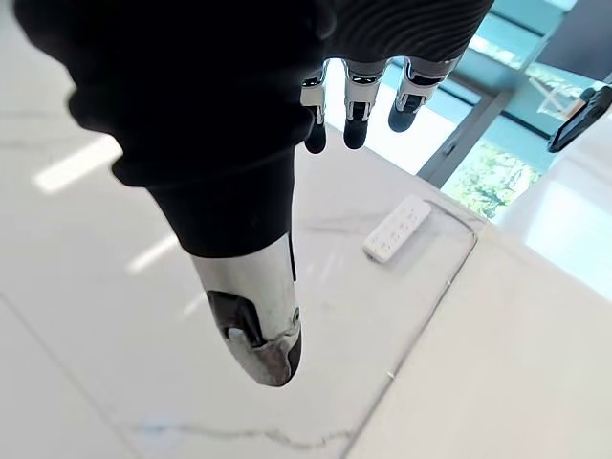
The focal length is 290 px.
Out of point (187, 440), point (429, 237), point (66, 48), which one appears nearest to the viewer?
point (66, 48)

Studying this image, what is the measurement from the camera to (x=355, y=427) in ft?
1.50

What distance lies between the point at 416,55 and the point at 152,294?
53.9cm

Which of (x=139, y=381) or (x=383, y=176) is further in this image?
(x=383, y=176)

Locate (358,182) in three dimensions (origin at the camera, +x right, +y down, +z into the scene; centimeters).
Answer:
(13.4, -13.4, 65.6)

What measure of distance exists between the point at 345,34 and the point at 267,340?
2.58 inches

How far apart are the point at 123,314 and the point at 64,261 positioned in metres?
0.15

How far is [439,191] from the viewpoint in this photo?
0.66 meters

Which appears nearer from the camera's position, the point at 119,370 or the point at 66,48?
the point at 66,48

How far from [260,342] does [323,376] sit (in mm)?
475

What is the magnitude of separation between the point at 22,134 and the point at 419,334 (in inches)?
36.07

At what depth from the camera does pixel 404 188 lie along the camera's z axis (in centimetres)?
65.5

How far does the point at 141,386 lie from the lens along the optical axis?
0.44 meters

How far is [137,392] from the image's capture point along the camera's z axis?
17.20 inches

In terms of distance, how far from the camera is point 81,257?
20.50 inches

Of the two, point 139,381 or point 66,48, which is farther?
point 139,381

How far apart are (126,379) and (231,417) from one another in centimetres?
17.2

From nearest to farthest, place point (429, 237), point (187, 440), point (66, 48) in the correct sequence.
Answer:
point (66, 48) < point (187, 440) < point (429, 237)

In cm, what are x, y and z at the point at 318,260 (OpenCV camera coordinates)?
(4.0, 3.9, 57.8)

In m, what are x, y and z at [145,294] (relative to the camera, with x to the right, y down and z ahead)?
(-0.267, 0.092, 0.505)

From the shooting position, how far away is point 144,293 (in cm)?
50.5

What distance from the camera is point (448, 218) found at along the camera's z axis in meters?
0.63

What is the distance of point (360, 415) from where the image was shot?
0.47m
